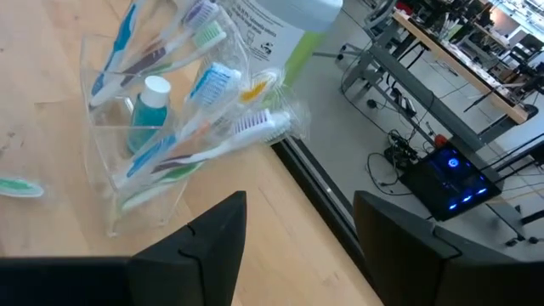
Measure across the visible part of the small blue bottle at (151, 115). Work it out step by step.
Physical size ≈ 3.0 cm
Edges: (133, 111), (165, 119)
Size in pixels = √((165 - 133)² + (119 - 111)²) = 33 px
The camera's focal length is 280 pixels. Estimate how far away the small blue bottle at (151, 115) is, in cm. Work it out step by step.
Distance = focal length · physical size / size in pixels = 280 · 3.0 / 33 = 25.5 cm
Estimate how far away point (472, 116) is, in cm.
217.3
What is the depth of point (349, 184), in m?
1.843
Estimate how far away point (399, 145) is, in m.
2.452
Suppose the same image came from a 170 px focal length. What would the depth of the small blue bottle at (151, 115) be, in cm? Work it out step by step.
Distance = focal length · physical size / size in pixels = 170 · 3.0 / 33 = 15.5 cm
